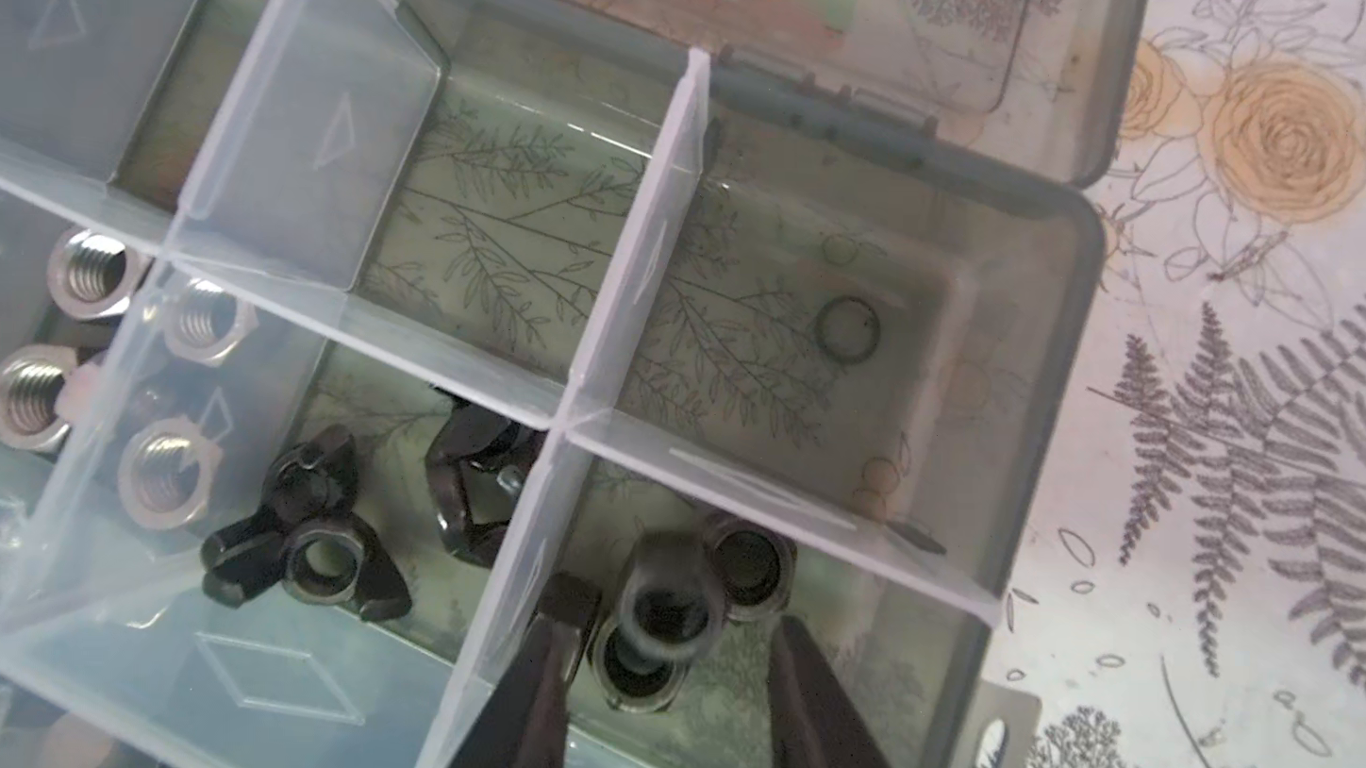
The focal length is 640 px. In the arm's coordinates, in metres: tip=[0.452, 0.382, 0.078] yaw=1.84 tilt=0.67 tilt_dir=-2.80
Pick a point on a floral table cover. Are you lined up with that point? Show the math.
Floral table cover: pixel (1290, 639)
Where the gripper would land, going straight down: (669, 594)
Error right in the picture ~ 0.137 m
Error up in the picture ~ -0.013 m
Picture right, in the arm's axes = (cos(yaw), sin(yaw)) = (cos(1.84), sin(1.84)) = (-0.266, 0.964)
Picture up, in the arm's axes = (-sin(yaw), cos(yaw)) = (-0.964, -0.266)
Move = error right * picture right + error up * picture up = 0.137 * (-0.266, 0.964) + (-0.013) * (-0.964, -0.266) = (-0.024, 0.136) m
Target = tip + move = (0.452, 0.382) + (-0.024, 0.136) = (0.428, 0.518) m
Length of the move = sqrt((-0.024)**2 + 0.136**2) = 0.138 m
Lined up (within 0.02 m)? 0.138 >= 0.02, so no
